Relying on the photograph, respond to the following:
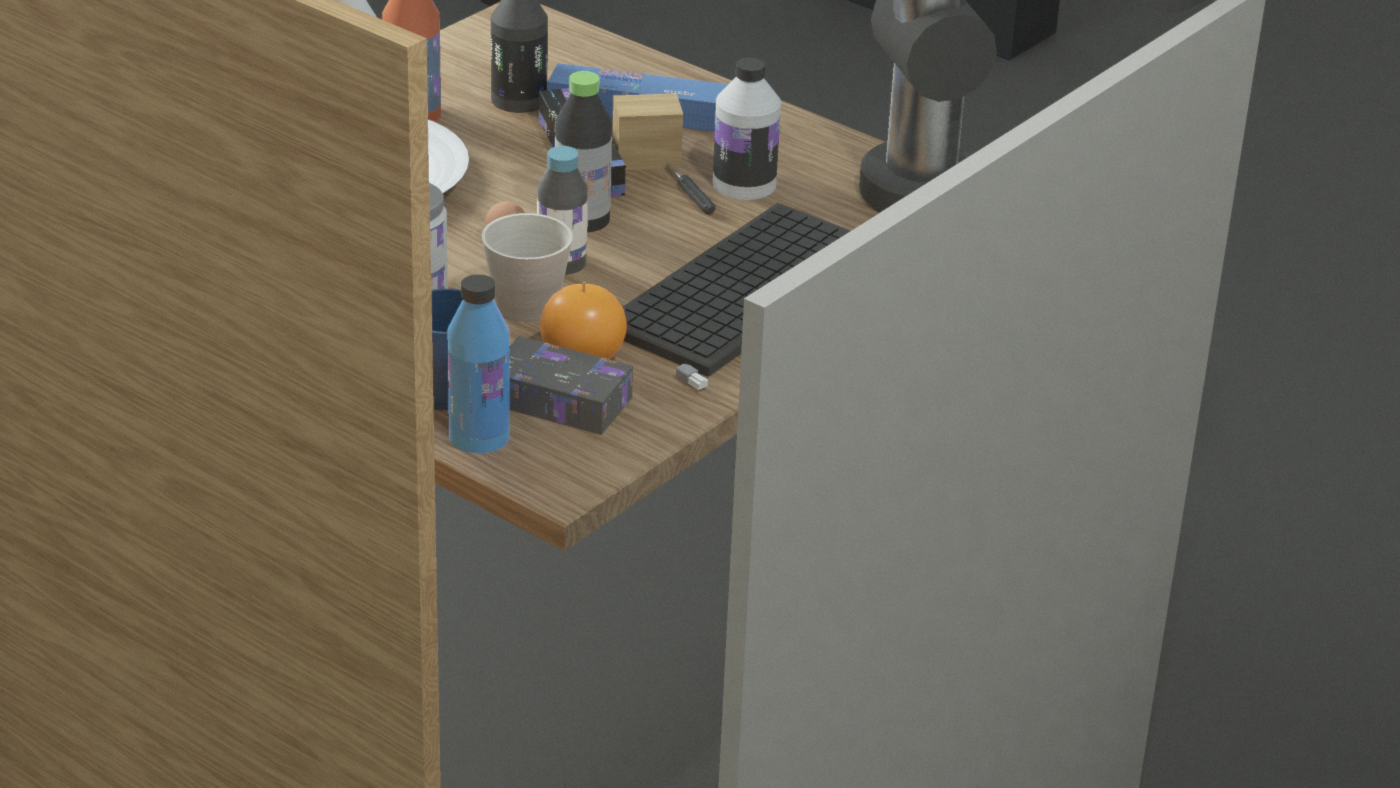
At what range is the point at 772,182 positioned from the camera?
2.983 m

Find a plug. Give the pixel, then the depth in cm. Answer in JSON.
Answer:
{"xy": [690, 377], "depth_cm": 266.8}

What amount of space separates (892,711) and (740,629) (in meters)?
0.338

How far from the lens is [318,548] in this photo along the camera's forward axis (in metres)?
2.393

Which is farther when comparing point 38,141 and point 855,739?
point 855,739

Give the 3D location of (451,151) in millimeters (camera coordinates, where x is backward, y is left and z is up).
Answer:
(-3005, 263, 257)

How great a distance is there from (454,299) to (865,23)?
99.01 inches

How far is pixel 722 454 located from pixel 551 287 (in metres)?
1.188

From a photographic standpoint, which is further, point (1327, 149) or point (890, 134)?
point (1327, 149)

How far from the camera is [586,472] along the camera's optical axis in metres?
2.551

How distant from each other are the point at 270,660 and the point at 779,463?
1.717 ft

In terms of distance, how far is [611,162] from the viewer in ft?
9.692

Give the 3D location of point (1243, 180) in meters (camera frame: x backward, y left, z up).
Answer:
(-4.608, -0.883, 0.347)

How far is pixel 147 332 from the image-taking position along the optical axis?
7.945 feet

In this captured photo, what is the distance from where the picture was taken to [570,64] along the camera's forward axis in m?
3.221

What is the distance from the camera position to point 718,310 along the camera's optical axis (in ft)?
9.060

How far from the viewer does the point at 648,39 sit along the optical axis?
195.12 inches

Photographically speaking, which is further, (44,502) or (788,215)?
(788,215)
